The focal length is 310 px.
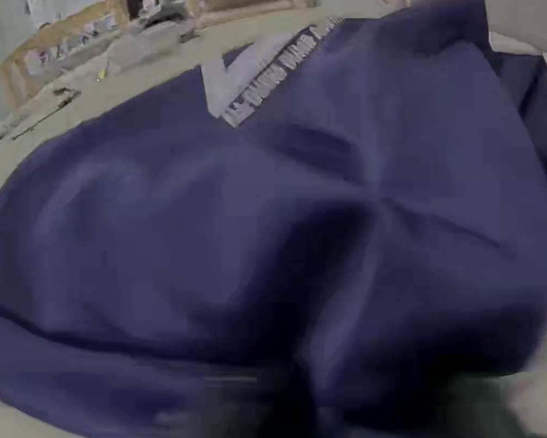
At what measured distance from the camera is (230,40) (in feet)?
1.749

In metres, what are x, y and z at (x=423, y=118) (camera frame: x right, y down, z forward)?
(0.062, -0.044, 0.117)

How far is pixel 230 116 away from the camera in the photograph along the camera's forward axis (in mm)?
178

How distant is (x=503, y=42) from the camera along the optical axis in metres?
0.412

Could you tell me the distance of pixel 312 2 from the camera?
64.43 inches

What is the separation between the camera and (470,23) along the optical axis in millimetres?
137

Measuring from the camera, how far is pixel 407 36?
139mm

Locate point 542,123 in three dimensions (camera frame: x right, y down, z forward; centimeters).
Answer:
(15.8, -6.3, 13.1)

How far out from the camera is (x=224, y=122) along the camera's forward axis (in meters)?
0.177

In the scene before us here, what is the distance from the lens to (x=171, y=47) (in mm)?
570

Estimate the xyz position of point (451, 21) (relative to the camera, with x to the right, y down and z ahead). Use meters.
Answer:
(0.096, -0.121, 0.137)

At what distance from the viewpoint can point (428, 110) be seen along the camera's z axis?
4.65 inches
